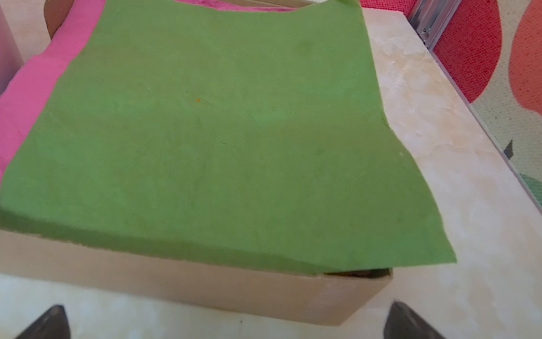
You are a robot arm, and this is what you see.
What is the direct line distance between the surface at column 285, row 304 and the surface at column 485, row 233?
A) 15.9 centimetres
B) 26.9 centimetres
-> A) 15.9 centimetres
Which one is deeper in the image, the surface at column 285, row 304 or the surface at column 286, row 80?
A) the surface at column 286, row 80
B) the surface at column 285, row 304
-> A) the surface at column 286, row 80
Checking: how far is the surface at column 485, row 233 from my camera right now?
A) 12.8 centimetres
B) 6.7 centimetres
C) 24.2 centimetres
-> C) 24.2 centimetres
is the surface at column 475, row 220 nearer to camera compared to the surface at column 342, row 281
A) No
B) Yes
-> A) No
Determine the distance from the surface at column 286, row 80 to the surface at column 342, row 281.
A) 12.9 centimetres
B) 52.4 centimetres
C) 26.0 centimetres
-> A) 12.9 centimetres
